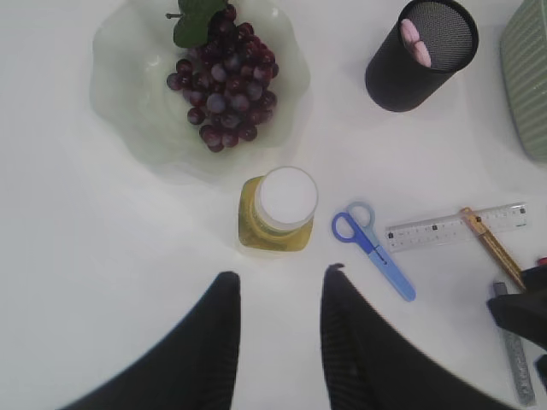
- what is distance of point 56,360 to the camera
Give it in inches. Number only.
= 16.6
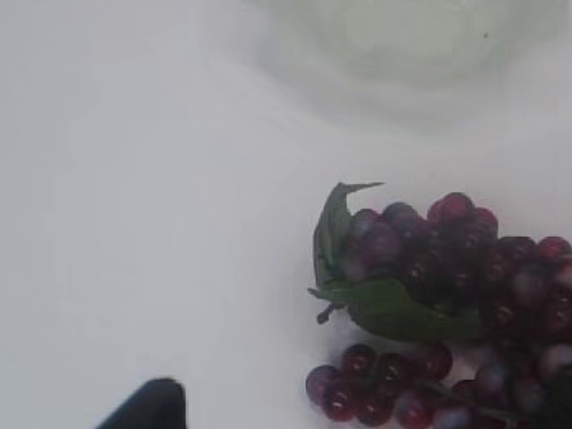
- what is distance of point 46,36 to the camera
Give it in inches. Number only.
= 22.8
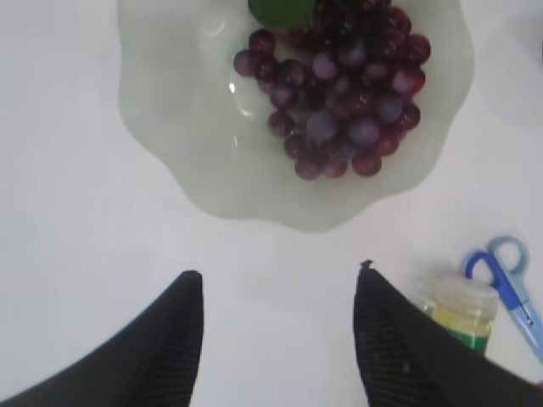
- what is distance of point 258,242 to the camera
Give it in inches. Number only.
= 13.0
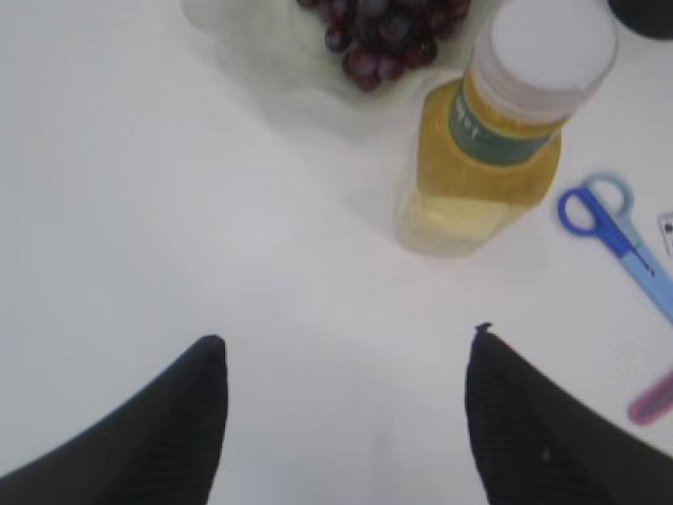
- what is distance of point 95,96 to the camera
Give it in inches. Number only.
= 15.3
